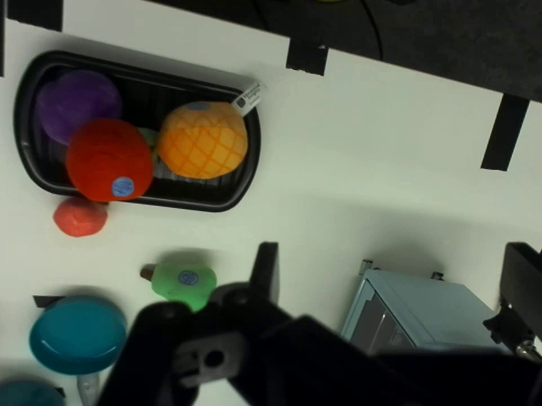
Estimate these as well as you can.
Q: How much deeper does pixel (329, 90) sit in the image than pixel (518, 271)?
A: 38.8 centimeters.
